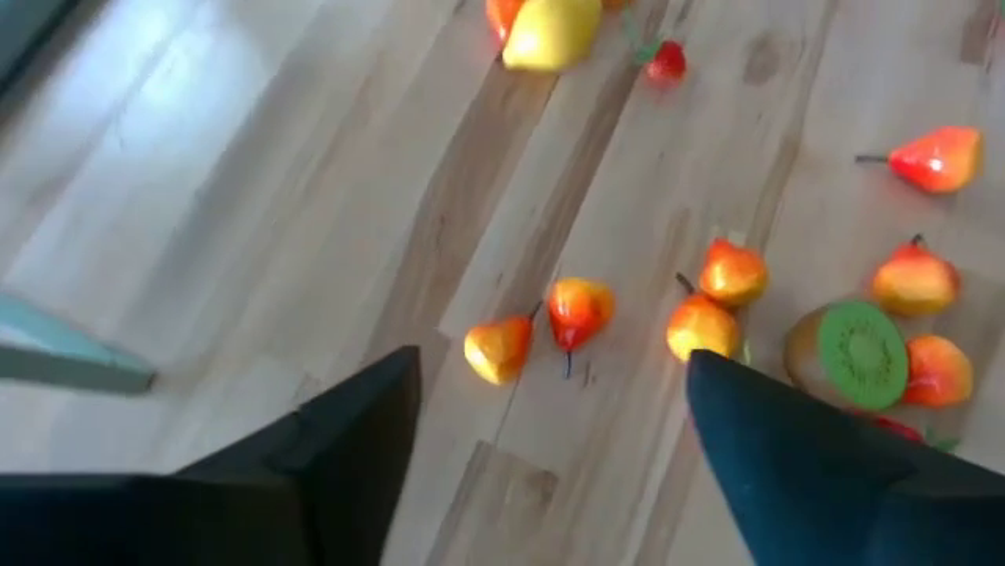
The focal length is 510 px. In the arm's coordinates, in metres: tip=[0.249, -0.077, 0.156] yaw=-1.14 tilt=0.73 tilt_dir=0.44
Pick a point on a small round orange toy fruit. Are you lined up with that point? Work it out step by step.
Small round orange toy fruit: pixel (702, 329)
Spot straight below the gripper: (530, 440)
Error right in the picture: about 0.078 m
Error up in the picture: about 0.045 m
Picture right, in the arm's axes = (cos(yaw), sin(yaw)) = (cos(-1.14), sin(-1.14)) = (0.418, -0.909)
Picture up, in the arm's axes = (-sin(yaw), cos(yaw)) = (0.909, 0.418)
Move = error right * picture right + error up * picture up = 0.078 * (0.418, -0.909) + 0.045 * (0.909, 0.418) = (0.074, -0.052) m
Goal = tip + move = (0.249, -0.077) + (0.074, -0.052) = (0.323, -0.129) m
Distance to move = sqrt(0.074^2 + (-0.052)^2) = 0.090 m
Lined up (within 0.02 m)? 0.090 >= 0.02, so no
